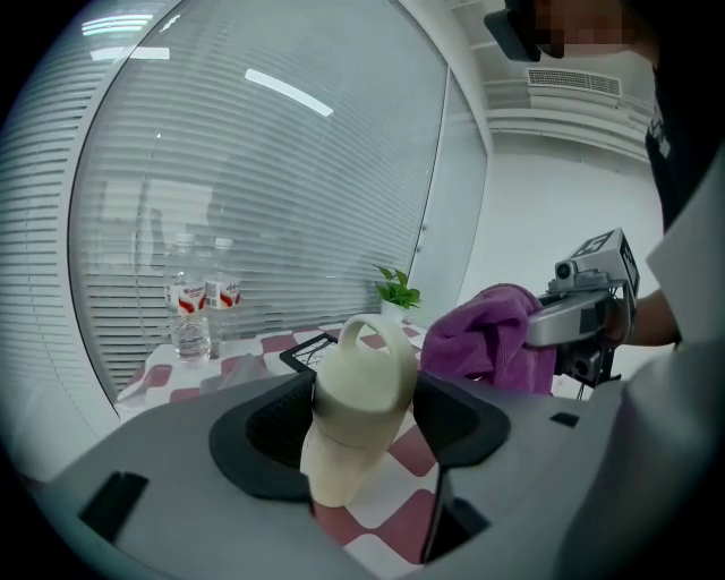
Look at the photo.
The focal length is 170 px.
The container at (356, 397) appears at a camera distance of 0.08 m.
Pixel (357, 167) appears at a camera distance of 0.46 m.
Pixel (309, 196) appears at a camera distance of 0.40 m.
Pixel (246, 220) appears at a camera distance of 0.32 m.
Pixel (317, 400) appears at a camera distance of 0.08 m.
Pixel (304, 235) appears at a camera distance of 0.42 m.
